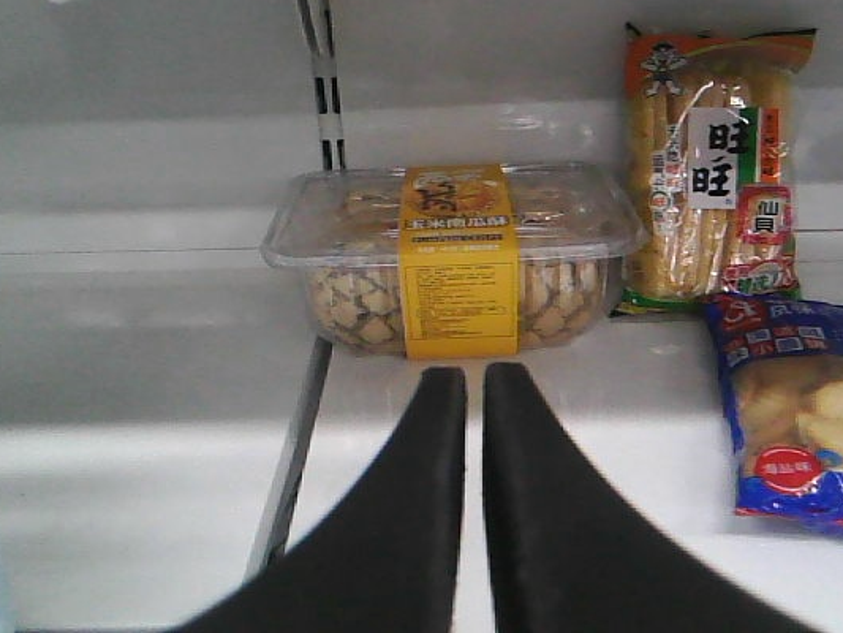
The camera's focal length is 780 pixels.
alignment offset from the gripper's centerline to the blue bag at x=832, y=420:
right: 18.5 cm, then down: 16.1 cm
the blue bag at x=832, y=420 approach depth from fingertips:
23.2 cm
